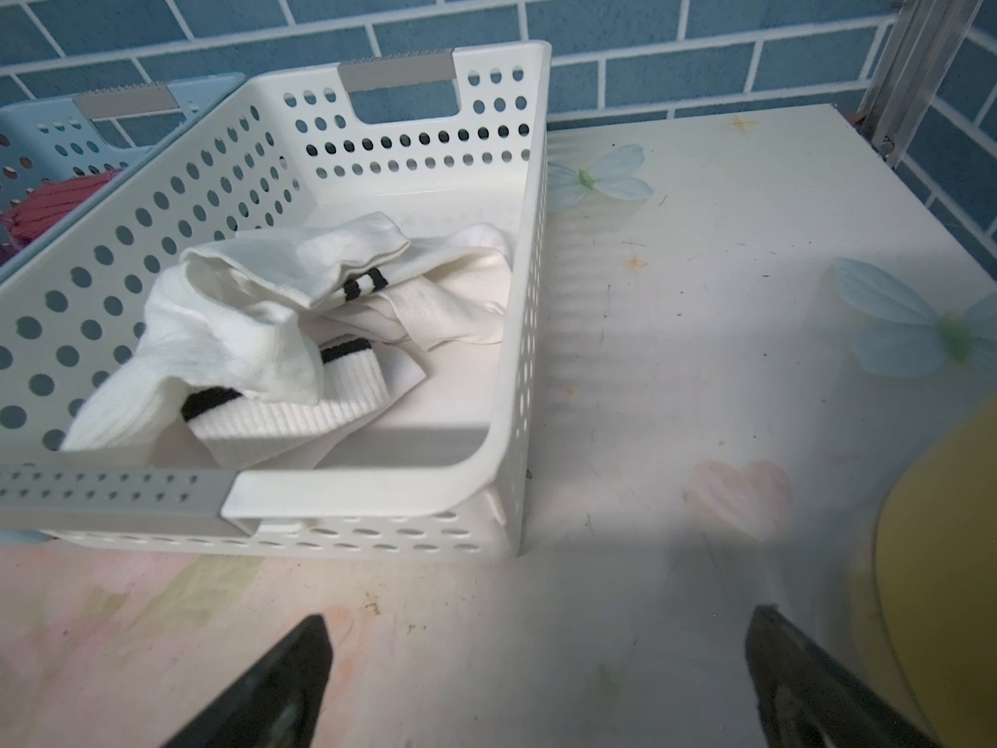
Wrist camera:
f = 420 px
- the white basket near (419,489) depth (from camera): 9 cm.
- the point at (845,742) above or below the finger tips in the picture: Below.
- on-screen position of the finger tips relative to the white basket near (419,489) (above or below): Below.
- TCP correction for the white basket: Left 2 cm and up 3 cm.
